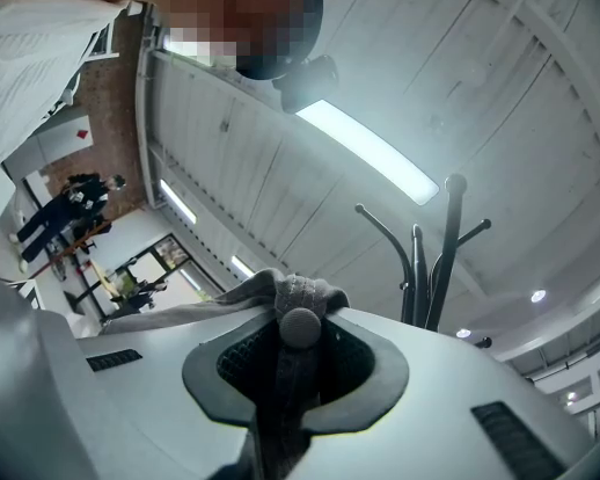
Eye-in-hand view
The image puts the spot at (386, 269) at a depth of 1.8 m.
Relative to the spot at (427, 234), the spot at (227, 191) is further back by 1.2 m.
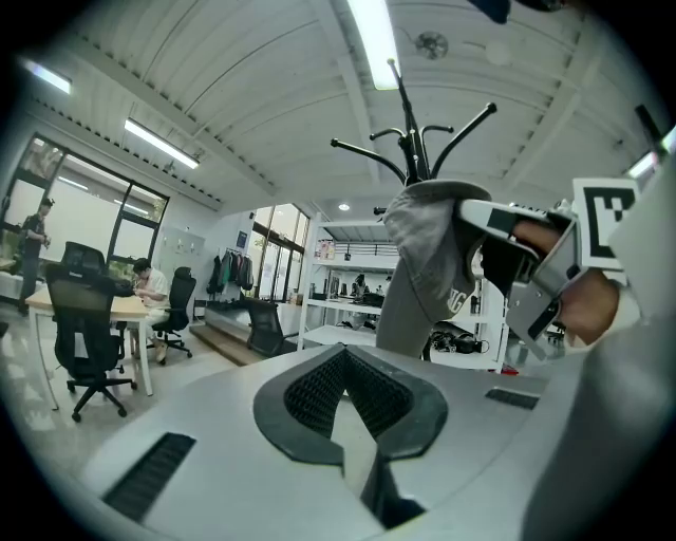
The image puts the spot at (312, 124) at a depth of 1.3 m.
Relative to the spot at (283, 143), the spot at (274, 211) is further back by 2.7 m.
